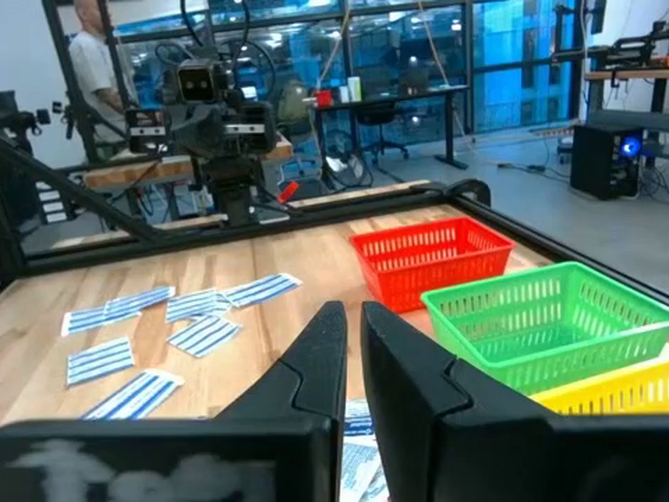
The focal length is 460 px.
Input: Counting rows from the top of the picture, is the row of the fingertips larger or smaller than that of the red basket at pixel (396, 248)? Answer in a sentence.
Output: The row number is larger for the fingertips.
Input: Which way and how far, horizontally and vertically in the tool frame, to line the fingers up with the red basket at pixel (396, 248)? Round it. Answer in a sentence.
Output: Aligning the claw with the red basket at pixel (396, 248) in gripper coordinates takes 9 cm to the right and 14 cm down.
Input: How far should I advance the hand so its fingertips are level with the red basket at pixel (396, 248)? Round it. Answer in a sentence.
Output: In the gripper's forward direction, the gap from the tips to the red basket at pixel (396, 248) measures 42 cm.
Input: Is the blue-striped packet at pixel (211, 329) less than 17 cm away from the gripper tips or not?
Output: no
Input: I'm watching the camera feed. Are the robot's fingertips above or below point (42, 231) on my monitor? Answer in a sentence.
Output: In the photo, the robot's fingertips are below point (42, 231).
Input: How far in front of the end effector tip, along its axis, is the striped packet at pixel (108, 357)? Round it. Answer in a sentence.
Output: Along the tool axis, the striped packet at pixel (108, 357) sits beyond the tool tip by 30 cm.
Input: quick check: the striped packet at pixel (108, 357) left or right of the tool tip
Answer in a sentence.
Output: For alignment with the striped packet at pixel (108, 357), the direction of travel is left.
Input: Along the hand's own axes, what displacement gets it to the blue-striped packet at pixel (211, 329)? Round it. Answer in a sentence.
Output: The fingertips will meet the blue-striped packet at pixel (211, 329) after a gripper-frame move of 12 cm to the left, 20 cm down and 33 cm forward.
